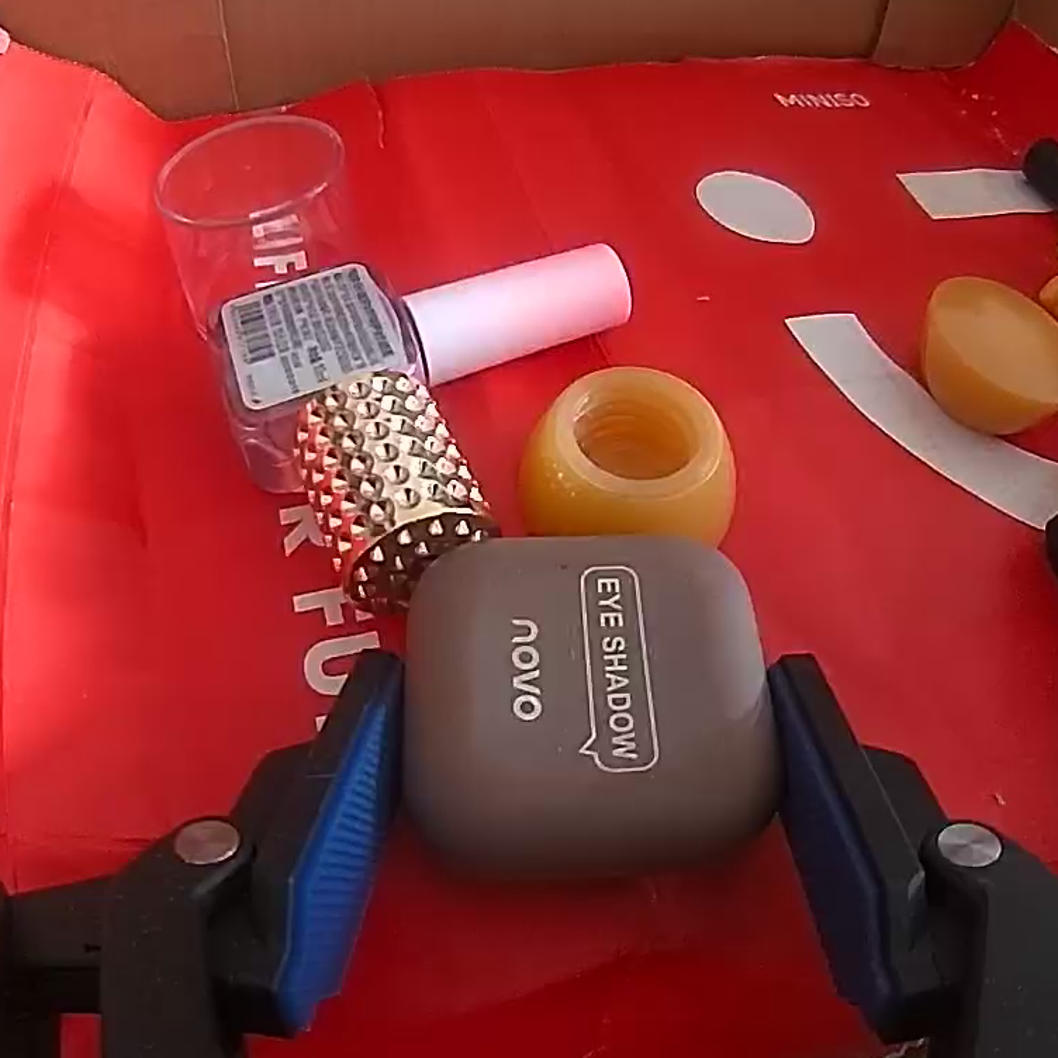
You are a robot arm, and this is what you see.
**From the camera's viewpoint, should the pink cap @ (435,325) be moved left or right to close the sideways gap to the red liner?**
Left

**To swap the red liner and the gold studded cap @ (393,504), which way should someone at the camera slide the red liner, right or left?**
Right

